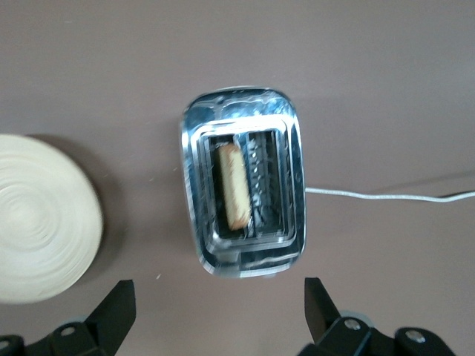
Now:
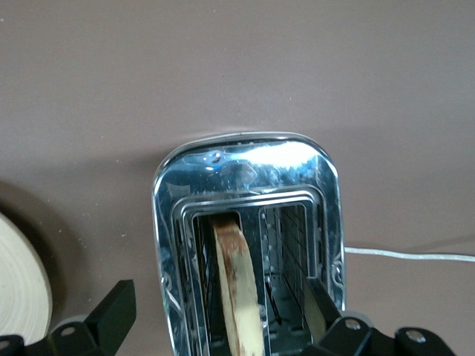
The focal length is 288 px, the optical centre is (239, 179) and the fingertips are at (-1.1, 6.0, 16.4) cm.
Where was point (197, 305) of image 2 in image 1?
[209, 196]
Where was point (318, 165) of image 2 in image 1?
[283, 105]
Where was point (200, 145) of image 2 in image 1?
[210, 93]
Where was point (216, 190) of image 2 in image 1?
[221, 120]
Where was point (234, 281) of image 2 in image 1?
[232, 166]
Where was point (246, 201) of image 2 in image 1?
[239, 127]
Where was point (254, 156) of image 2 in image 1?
[244, 99]
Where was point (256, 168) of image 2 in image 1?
[245, 106]
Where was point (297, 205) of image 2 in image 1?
[271, 131]
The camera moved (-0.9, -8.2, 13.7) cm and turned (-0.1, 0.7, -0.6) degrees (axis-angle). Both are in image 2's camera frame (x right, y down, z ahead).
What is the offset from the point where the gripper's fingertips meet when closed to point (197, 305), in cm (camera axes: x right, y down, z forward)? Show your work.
Match in image 1: (209, 196)
Lens distortion: small
Without the rotation = (209, 196) rotated by (0.1, -0.7, 0.6) degrees = (205, 195)
Parallax in y = 195 - 305 = -110 px
Pixels from centre = 195 - 179 = 16 px
Depth = (focal length * move down - pixels from centre * move ahead) / parallax = (288 * (-8.2) - 16 * 13.7) / (-110) = (-2361.6 - 219.2) / (-110) = -2580.8 / (-110) = 23.5 cm
Right of the camera = (x - centre x) * depth / focal length = (197 - 239) * 23.5 / 288 = -3.4 cm
Down from the camera = (y - centre y) * depth / focal length = (305 - 179) * 23.5 / 288 = 10.3 cm
From the fingertips = (right, down, depth) - fingertips = (-3.4, 10.3, 23.5) - (-1.1, 6.0, 16.4) = (-2.3, 4.3, 7.1) cm
Is that point where the fingertips would close? no
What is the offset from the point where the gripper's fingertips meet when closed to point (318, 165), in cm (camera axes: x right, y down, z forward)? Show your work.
Match in image 1: (283, 105)
Lens distortion: small
Without the rotation = (283, 105) rotated by (0.1, -0.7, 0.6) degrees = (280, 105)
Parallax in y = 105 - 165 = -60 px
Pixels from centre = 105 - 179 = -74 px
Depth = (focal length * move down - pixels from centre * move ahead) / parallax = (288 * (-8.2) - (-74) * 13.7) / (-60) = (-2361.6 - (-1013.8)) / (-60) = -1347.8 / (-60) = 22.5 cm
Right of the camera = (x - centre x) * depth / focal length = (318 - 239) * 22.5 / 288 = 6.2 cm
Down from the camera = (y - centre y) * depth / focal length = (165 - 179) * 22.5 / 288 = -1.1 cm
From the fingertips = (right, down, depth) - fingertips = (6.2, -1.1, 22.5) - (-1.1, 6.0, 16.4) = (7.3, -7.1, 6.1) cm
Is that point where the fingertips would close? no
